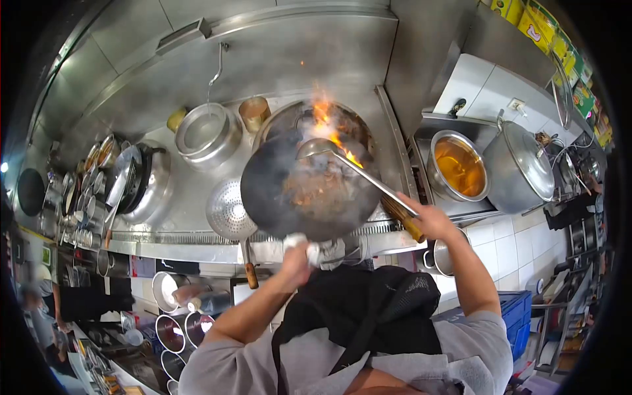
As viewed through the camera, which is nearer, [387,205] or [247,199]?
[247,199]

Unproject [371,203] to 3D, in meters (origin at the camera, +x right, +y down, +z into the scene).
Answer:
(0.171, 0.011, 0.564)

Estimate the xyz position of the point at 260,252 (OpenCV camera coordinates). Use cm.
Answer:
(-19.9, 20.4, 74.7)

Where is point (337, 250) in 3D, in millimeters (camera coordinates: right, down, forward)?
(89, 177, 687)

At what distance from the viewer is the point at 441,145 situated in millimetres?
632

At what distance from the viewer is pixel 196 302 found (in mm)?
512

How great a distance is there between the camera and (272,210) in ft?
2.055

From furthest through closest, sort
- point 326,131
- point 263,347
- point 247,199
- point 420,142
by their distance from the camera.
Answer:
point 420,142
point 326,131
point 247,199
point 263,347

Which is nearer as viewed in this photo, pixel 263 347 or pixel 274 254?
pixel 263 347

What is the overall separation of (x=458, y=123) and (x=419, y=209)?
0.624 metres

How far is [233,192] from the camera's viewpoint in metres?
0.822

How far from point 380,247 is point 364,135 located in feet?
1.517

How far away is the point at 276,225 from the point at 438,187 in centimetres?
58.6

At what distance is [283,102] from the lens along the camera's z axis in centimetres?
102.5

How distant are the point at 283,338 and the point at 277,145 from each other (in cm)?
62.9

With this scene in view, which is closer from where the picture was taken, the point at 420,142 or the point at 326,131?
the point at 326,131

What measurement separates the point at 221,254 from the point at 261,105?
2.389 feet

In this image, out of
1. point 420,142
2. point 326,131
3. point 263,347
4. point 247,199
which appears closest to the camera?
point 263,347

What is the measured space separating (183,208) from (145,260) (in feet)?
3.934

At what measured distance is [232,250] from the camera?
29.50 inches

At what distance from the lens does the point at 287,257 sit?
1.453 feet

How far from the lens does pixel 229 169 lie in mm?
961

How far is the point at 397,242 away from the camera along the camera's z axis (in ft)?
2.333
